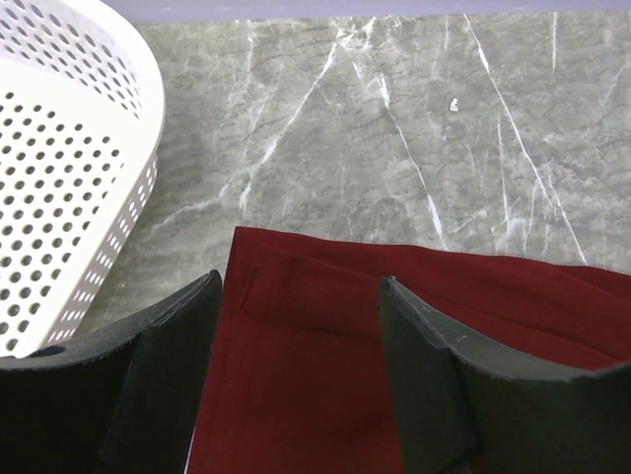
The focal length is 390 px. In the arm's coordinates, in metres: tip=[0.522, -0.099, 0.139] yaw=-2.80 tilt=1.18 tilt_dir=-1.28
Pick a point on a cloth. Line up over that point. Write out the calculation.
Cloth: at (297, 400)
Where the gripper would land: (283, 314)
Offset right in the image ~ 0.011 m
Offset up in the image ~ -0.054 m
Image right, in the arm's axes = (cos(yaw), sin(yaw)) = (cos(-2.80), sin(-2.80)) = (-0.942, -0.335)
Image up, in the arm's axes = (-sin(yaw), cos(yaw)) = (0.335, -0.942)
Move = offset right * image right + offset up * image up = 0.011 * (-0.942, -0.335) + (-0.054) * (0.335, -0.942) = (-0.028, 0.047) m
Goal = tip + move = (0.522, -0.099) + (-0.028, 0.047) = (0.494, -0.052) m
Distance to move = sqrt((-0.028)**2 + 0.047**2) = 0.055 m
Lined up already (within 0.02 m)? 0.055 >= 0.02, so no
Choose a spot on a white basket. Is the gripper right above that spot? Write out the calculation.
White basket: at (82, 94)
Where the gripper would land: (283, 314)
Offset right in the image ~ -0.149 m
Offset up in the image ~ 0.148 m
Image right, in the arm's axes = (cos(yaw), sin(yaw)) = (cos(-2.80), sin(-2.80)) = (-0.942, -0.335)
Image up, in the arm's axes = (-sin(yaw), cos(yaw)) = (0.335, -0.942)
Move = offset right * image right + offset up * image up = -0.149 * (-0.942, -0.335) + 0.148 * (0.335, -0.942) = (0.190, -0.090) m
Goal = tip + move = (0.522, -0.099) + (0.190, -0.090) = (0.712, -0.189) m
Distance to move = sqrt(0.190**2 + (-0.090)**2) = 0.210 m
Lined up (within 0.02 m)? 0.210 >= 0.02, so no
